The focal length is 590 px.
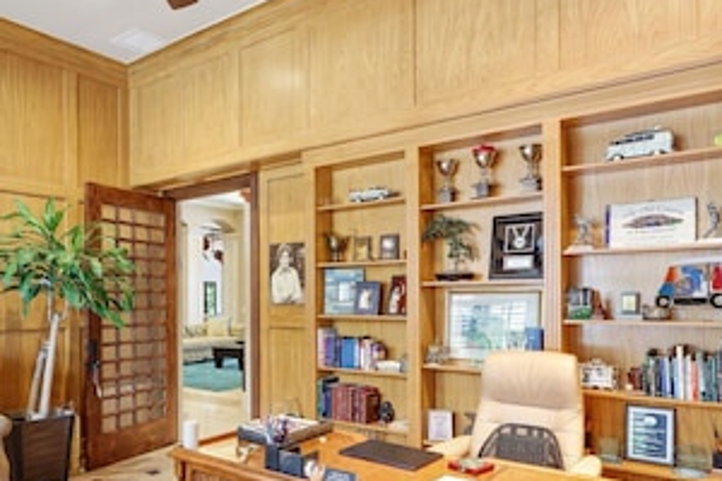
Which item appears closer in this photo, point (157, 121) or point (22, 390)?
point (22, 390)

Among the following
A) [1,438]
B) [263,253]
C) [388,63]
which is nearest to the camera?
[1,438]

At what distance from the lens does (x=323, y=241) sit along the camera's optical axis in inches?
162

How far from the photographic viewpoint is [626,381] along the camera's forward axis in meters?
3.22

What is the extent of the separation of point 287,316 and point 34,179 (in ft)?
7.39

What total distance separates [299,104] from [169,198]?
1781 mm

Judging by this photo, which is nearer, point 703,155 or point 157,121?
point 703,155

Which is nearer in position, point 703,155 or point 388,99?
point 703,155

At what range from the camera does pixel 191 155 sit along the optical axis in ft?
15.3

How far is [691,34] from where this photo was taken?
3.03 meters

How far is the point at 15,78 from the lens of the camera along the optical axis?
4.23 meters

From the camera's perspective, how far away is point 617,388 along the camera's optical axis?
3.20m

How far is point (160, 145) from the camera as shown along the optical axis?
192 inches

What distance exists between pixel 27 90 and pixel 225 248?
6952 millimetres

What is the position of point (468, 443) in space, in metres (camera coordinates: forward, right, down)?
(2.66, 0.45, 0.92)

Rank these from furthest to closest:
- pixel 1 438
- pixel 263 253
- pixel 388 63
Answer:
pixel 263 253 → pixel 388 63 → pixel 1 438

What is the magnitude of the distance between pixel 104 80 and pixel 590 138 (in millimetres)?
3804

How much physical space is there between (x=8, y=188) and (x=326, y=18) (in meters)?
2.63

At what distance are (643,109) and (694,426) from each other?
1.60 meters

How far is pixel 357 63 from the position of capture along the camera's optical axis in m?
3.92

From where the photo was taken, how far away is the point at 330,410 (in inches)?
155

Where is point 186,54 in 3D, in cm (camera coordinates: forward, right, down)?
(473, -145, -149)

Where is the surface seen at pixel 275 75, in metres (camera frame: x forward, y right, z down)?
(4.26, -0.65, -1.16)
